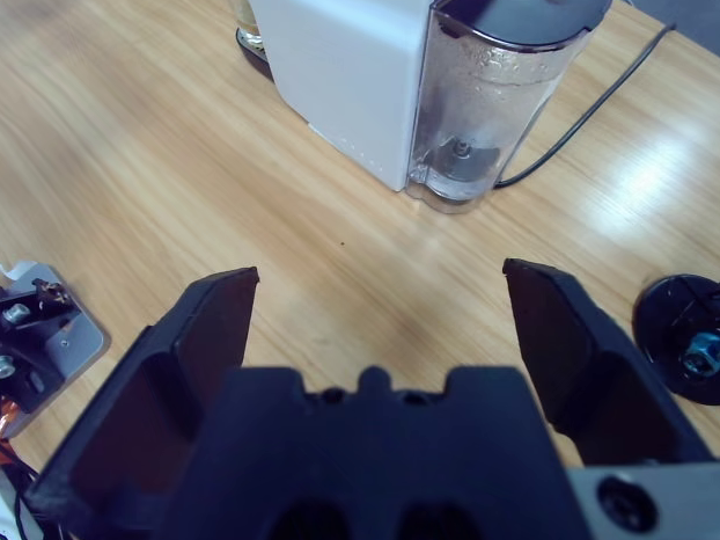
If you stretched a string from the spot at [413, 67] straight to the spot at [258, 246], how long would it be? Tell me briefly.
Around 19.4 cm.
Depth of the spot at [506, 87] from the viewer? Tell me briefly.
Estimated at 19.4 cm.
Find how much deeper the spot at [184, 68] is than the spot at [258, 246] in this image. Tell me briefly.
8.5 cm, approximately.
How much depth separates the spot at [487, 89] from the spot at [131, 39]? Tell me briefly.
About 23.0 cm further away.
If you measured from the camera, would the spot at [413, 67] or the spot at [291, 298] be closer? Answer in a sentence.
The spot at [413, 67] is in front.
